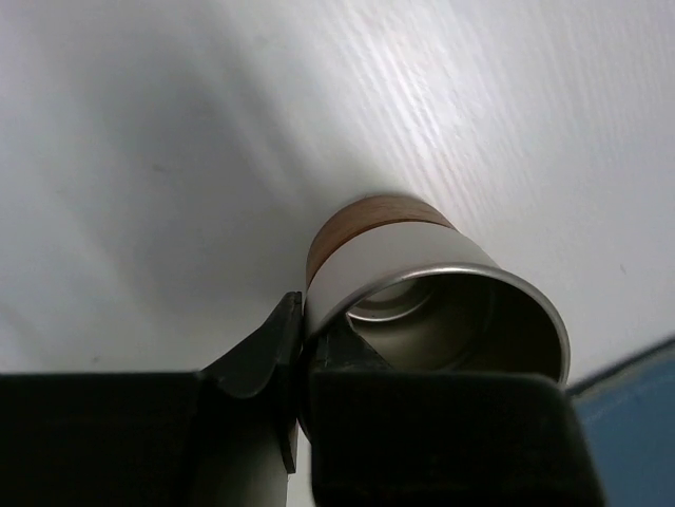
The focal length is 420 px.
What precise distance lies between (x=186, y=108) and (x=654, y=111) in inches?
7.55

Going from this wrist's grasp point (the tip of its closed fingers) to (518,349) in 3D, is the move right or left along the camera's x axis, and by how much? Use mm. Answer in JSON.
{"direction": "right", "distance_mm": 66}

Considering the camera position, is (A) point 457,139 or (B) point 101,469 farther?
(A) point 457,139

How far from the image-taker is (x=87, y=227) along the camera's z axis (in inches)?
6.97

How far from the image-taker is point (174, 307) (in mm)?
195

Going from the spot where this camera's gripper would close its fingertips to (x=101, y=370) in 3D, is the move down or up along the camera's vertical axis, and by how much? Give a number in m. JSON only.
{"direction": "down", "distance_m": 0.040}

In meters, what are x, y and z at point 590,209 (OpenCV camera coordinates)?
(0.119, -0.022, 0.187)

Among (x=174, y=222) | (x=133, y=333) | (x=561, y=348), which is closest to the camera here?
(x=561, y=348)

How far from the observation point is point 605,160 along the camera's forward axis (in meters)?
0.178

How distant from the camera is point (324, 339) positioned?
10.0 cm

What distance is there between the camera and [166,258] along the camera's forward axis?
0.606ft

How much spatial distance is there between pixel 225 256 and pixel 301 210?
0.040 meters

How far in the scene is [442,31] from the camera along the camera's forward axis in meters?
0.155

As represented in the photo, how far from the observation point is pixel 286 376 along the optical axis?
0.268 feet

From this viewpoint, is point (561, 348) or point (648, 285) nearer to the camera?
point (561, 348)

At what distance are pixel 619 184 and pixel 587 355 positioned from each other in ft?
0.307

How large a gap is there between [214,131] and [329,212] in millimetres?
57

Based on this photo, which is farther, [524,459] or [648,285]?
[648,285]

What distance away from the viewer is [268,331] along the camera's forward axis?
0.105 metres

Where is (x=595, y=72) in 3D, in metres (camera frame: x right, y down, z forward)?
(0.106, -0.074, 0.163)

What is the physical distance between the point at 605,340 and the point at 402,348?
0.418 ft

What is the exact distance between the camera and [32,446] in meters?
0.031

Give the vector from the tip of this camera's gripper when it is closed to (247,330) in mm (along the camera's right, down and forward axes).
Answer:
(-35, 19, 53)

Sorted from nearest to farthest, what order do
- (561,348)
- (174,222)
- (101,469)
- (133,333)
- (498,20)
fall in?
(101,469)
(561,348)
(498,20)
(174,222)
(133,333)

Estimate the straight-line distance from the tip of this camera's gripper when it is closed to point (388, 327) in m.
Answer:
0.040

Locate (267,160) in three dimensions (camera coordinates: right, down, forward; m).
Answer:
(-0.026, -0.040, 0.170)

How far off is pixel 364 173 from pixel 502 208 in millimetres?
65
